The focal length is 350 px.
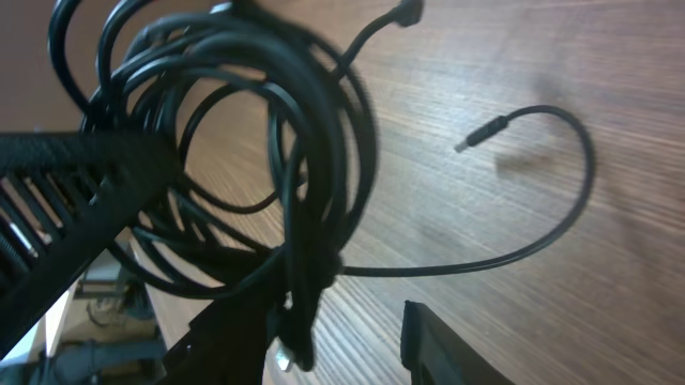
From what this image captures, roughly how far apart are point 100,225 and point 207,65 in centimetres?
5.5

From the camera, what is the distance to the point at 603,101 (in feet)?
0.60

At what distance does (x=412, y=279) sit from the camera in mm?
242

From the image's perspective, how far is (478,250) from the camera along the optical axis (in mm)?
214

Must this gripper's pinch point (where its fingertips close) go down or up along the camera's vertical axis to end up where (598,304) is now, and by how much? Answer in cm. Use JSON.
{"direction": "down", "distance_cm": 2.0}

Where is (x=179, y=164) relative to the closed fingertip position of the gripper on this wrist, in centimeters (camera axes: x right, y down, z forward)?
(-5.2, -4.4, 1.8)

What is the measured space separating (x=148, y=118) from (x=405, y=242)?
0.19 m

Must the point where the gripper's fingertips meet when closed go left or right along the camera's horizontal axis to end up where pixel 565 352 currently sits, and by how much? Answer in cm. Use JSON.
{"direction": "right", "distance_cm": 11.4}

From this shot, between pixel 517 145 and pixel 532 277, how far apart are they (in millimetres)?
78

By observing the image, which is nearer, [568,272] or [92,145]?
[92,145]

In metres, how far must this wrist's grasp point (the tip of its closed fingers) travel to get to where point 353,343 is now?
0.19

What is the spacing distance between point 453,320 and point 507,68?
16.5 cm

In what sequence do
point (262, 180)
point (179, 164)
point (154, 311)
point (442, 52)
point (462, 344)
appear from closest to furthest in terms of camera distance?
point (462, 344)
point (179, 164)
point (442, 52)
point (262, 180)
point (154, 311)

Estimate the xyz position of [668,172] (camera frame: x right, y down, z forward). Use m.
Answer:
(0.153, -0.009, 0.159)

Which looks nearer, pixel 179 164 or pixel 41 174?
pixel 41 174

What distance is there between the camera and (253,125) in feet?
1.47

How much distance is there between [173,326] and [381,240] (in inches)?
15.46

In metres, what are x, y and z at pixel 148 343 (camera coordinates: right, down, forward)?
(-1.152, 0.920, 2.076)

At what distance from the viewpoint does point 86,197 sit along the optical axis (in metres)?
0.10

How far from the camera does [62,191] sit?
0.09 metres

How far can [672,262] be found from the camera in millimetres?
153

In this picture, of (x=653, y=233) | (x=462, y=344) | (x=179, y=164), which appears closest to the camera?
(x=462, y=344)

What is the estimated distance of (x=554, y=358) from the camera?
6.91 inches

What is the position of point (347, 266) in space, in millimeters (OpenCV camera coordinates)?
(7, 62, 287)

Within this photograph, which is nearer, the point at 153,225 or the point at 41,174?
the point at 41,174

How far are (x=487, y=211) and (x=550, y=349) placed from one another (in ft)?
0.26

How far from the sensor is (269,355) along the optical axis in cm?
33.7
